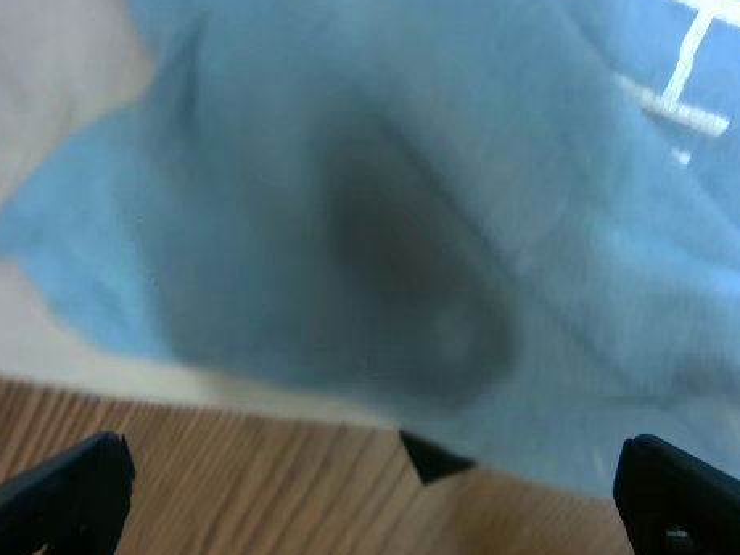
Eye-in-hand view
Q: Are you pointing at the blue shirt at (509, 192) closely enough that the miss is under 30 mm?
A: No.
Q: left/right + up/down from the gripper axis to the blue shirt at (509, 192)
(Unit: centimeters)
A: 4.0 to the right, 2.7 up
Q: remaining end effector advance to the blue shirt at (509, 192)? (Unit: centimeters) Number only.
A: 8.0
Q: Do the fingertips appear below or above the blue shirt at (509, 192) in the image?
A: Below.
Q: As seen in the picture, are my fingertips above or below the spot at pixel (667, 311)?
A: Below.
